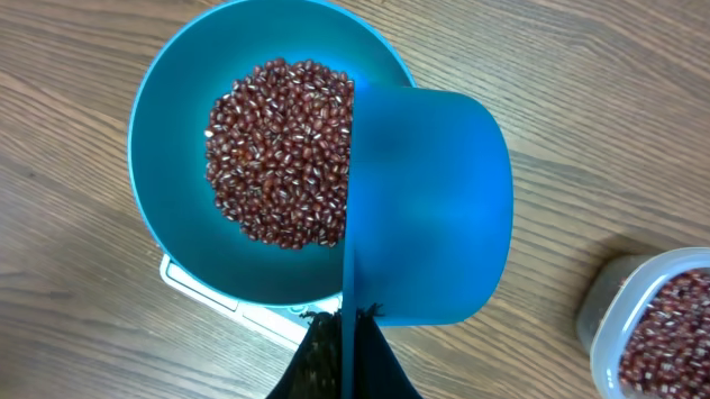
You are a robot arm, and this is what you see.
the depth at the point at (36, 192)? Around 32.0 centimetres.
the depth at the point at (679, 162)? Around 26.7 centimetres.
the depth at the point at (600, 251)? Around 27.8 centimetres.
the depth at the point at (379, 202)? Around 9.5 centimetres.
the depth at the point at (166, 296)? Around 31.7 centimetres.
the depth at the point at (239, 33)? Around 20.9 centimetres.
